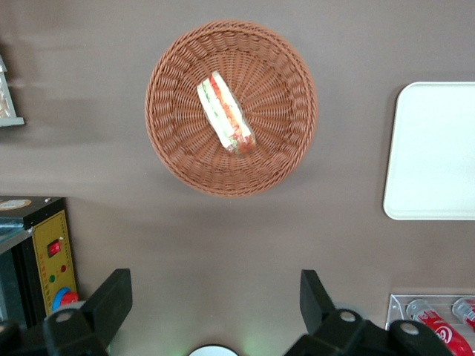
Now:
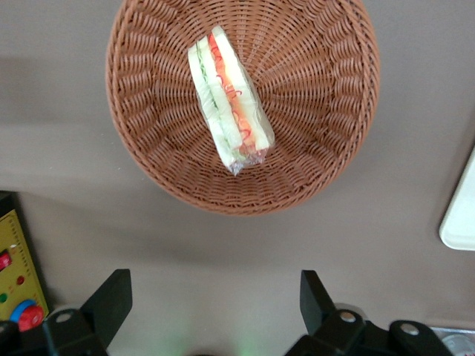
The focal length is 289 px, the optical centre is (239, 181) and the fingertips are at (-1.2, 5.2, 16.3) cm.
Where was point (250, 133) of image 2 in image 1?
[238, 127]
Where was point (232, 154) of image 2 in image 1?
[228, 140]
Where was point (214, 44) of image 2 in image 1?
[214, 81]
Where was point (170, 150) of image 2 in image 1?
[184, 154]
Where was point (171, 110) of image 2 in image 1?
[184, 127]
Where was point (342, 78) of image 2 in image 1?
[295, 99]
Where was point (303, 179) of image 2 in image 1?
[278, 167]
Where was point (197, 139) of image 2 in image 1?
[203, 146]
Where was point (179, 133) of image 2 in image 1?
[190, 143]
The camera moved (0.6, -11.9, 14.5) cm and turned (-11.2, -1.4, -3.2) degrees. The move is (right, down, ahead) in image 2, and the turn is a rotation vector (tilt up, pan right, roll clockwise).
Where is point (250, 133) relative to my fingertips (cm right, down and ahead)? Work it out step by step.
In image 1: (238, 127)
Lens distortion: small
With the camera's turn undone = (238, 127) rotated by (11.2, 1.4, 3.2) degrees = (250, 66)
Parallax in y = 66 - 133 = -67 px
Pixels from centre = 66 - 181 = -115 px
Depth = (focal length · move down - pixels from centre · move ahead) / parallax = (289 · (-11.9) - (-115) · 14.5) / (-67) = (-3439.1 - (-1667.5)) / (-67) = -1771.6 / (-67) = 26.4 cm
Right of the camera = (x - centre x) · depth / focal length = (250 - 239) · 26.4 / 289 = 1.0 cm
Down from the camera = (y - centre y) · depth / focal length = (133 - 181) · 26.4 / 289 = -4.4 cm
Offset = (right, down, depth) - fingertips = (1.0, -4.4, 26.4) - (-1.2, 5.2, 16.3) = (2.2, -9.6, 10.1) cm
Is that point where the fingertips would close? no
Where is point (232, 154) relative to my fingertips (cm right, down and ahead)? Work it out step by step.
In image 1: (228, 140)
Lens distortion: small
With the camera's turn undone = (228, 140) rotated by (11.2, 1.4, 3.2) degrees = (239, 80)
Parallax in y = 80 - 154 = -74 px
Pixels from centre = 80 - 181 = -101 px
Depth = (focal length · move down - pixels from centre · move ahead) / parallax = (289 · (-11.9) - (-101) · 14.5) / (-74) = (-3439.1 - (-1464.5)) / (-74) = -1974.6 / (-74) = 26.7 cm
Right of the camera = (x - centre x) · depth / focal length = (232 - 239) · 26.7 / 289 = -0.6 cm
Down from the camera = (y - centre y) · depth / focal length = (154 - 181) · 26.7 / 289 = -2.5 cm
Offset = (right, down, depth) - fingertips = (-0.6, -2.5, 26.7) - (-1.2, 5.2, 16.3) = (0.6, -7.7, 10.4) cm
Is that point where the fingertips would close? no
